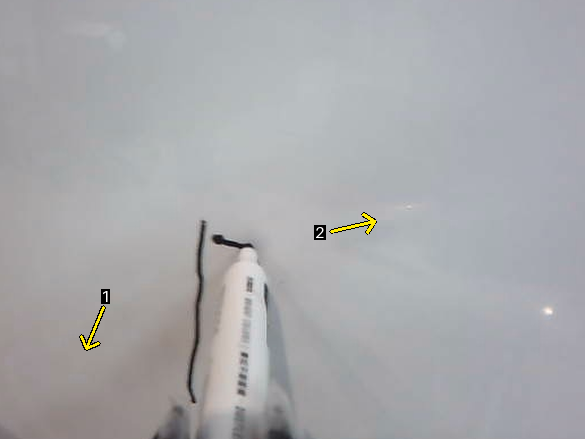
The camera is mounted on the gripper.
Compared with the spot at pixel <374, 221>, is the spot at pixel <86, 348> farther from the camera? Yes
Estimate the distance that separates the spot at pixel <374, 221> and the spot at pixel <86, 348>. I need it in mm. About 184 mm
